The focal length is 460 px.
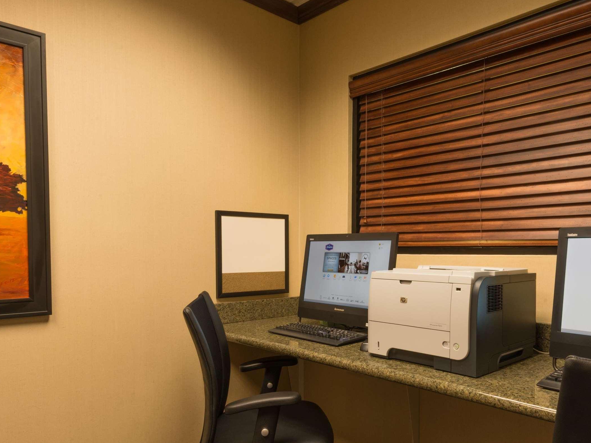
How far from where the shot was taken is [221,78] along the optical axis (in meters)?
2.61

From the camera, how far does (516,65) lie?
1.94 metres

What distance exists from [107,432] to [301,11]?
2493mm

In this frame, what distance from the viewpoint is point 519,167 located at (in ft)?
6.24

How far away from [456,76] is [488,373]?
1402 mm

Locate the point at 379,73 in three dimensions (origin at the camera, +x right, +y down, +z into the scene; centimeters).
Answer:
(46, -77, 248)

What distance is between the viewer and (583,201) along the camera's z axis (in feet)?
5.55

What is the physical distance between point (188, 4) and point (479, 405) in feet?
7.82

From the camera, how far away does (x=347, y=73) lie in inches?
104

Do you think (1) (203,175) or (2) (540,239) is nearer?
(2) (540,239)

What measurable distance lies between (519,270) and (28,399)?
1.98 m

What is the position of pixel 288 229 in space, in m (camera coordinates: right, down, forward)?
(-0.02, 0.06, 2.81)

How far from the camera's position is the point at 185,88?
247 centimetres

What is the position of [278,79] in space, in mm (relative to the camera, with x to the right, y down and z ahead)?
(-73, -822, 2858)

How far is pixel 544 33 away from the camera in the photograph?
5.98 feet

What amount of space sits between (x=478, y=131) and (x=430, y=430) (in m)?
1.41

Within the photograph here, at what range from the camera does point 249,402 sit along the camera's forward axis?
1.54m

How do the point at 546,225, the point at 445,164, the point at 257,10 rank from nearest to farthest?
1. the point at 546,225
2. the point at 445,164
3. the point at 257,10

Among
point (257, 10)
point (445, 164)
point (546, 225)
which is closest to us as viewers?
point (546, 225)

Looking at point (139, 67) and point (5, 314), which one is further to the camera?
point (139, 67)

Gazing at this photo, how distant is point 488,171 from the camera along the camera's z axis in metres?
2.02

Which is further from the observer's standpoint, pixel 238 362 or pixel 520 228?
pixel 238 362

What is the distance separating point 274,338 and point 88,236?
0.91 metres
